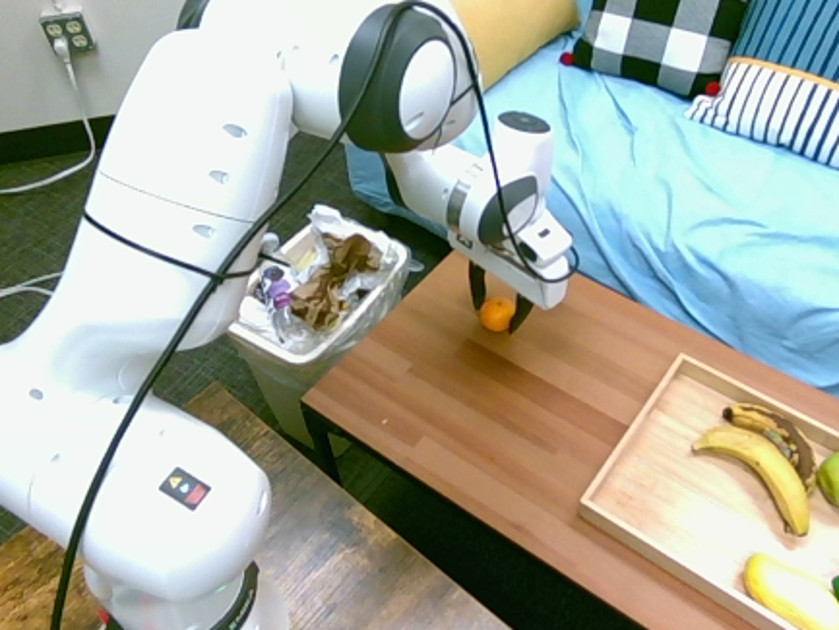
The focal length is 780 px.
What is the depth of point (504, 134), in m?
0.950
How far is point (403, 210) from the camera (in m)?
0.976
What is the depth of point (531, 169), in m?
0.955
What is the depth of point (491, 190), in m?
0.918
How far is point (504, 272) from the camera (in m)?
1.114
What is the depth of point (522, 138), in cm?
94.4
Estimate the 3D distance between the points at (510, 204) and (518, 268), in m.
0.188
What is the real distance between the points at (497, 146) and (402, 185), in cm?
12.5
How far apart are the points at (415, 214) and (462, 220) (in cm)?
6.9
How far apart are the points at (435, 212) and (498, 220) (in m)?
0.084
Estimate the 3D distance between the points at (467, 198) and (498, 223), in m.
0.048
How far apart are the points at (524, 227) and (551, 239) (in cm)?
9.6
